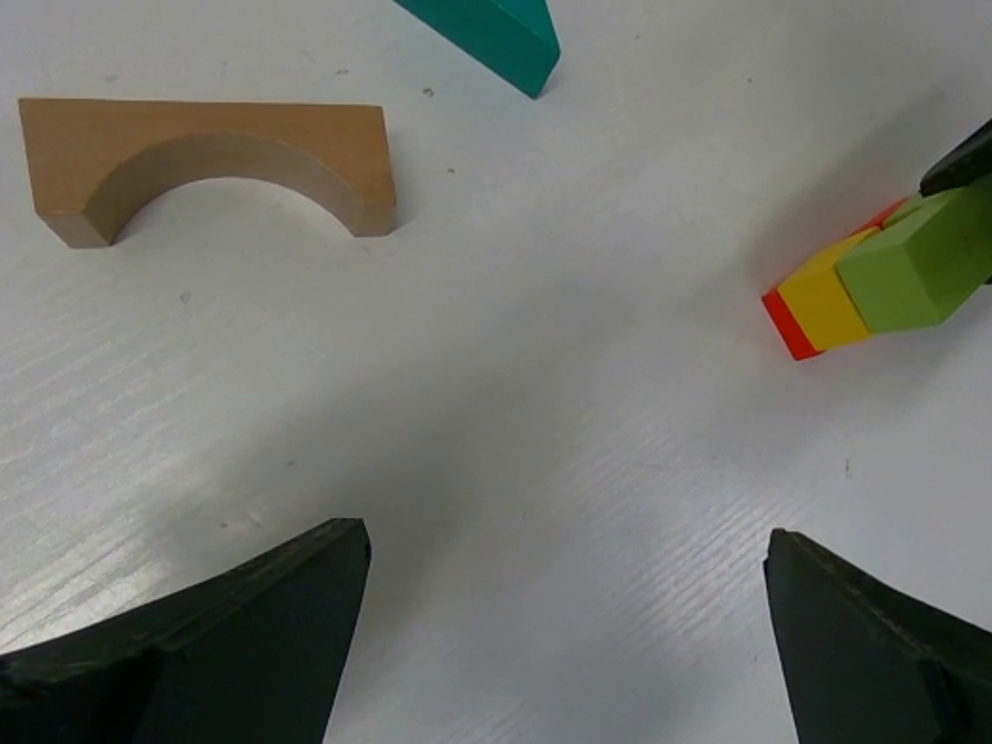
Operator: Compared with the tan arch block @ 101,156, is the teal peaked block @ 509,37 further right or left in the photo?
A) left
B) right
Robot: B
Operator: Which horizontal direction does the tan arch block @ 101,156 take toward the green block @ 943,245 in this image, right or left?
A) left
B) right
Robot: B
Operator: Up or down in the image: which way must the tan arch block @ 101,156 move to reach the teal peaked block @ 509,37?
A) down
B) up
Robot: B
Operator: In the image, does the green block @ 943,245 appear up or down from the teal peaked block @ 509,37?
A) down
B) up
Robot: A
